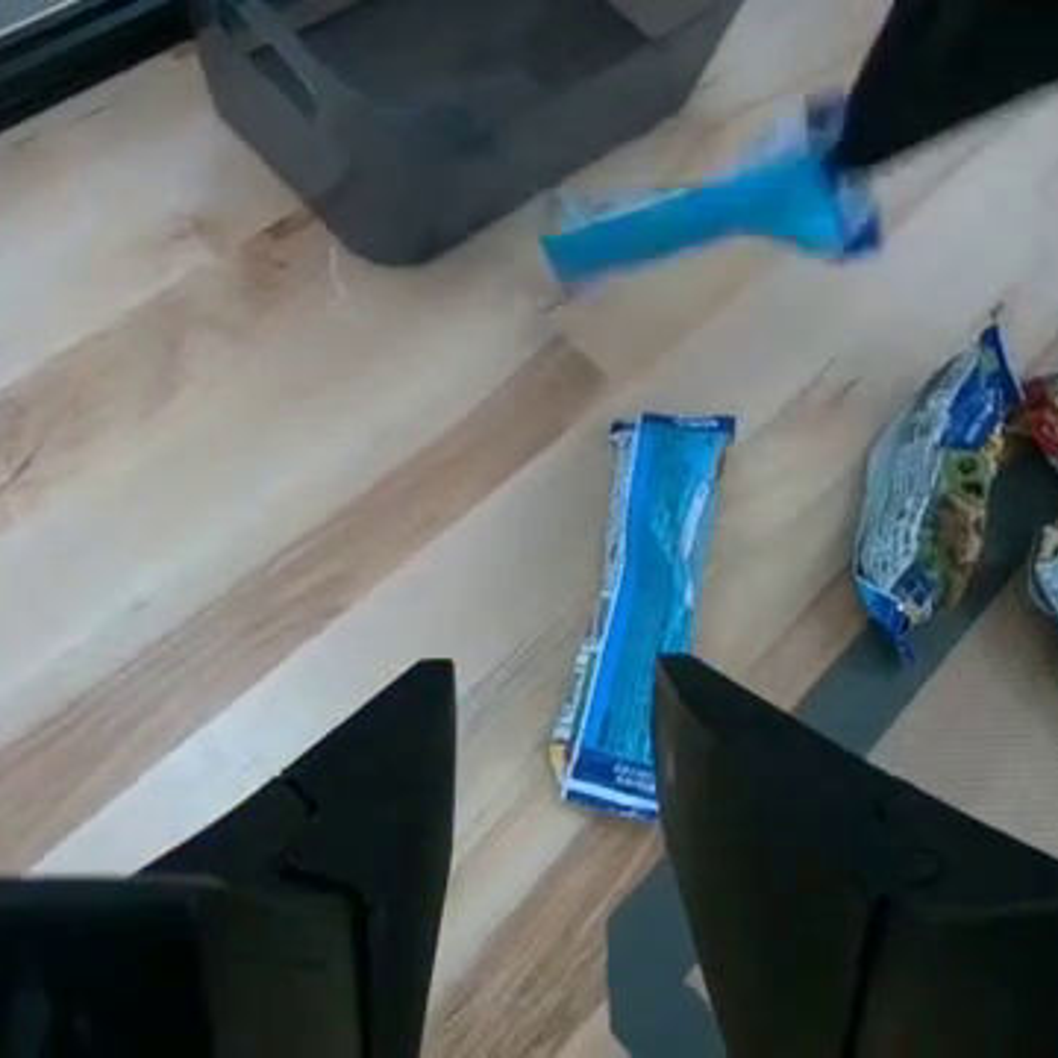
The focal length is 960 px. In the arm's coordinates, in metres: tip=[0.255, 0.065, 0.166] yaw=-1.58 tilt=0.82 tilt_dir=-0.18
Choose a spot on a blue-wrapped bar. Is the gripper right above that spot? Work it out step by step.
Blue-wrapped bar: at (721, 210)
Where the gripper would land: (401, 882)
Error right in the picture ~ 0.070 m
Error up in the picture ~ 0.160 m
Picture right, in the arm's axes = (cos(yaw), sin(yaw)) = (cos(-1.58), sin(-1.58)) = (-0.009, -1.000)
Picture up, in the arm's axes = (-sin(yaw), cos(yaw)) = (1.000, -0.009)
Move = error right * picture right + error up * picture up = 0.070 * (-0.009, -1.000) + 0.160 * (1.000, -0.009) = (0.159, -0.071) m
Target = tip + move = (0.255, 0.065) + (0.159, -0.071) = (0.414, -0.006) m
Length of the move = sqrt(0.159**2 + (-0.071)**2) = 0.174 m
Lined up (within 0.02 m)? 0.174 >= 0.02, so no
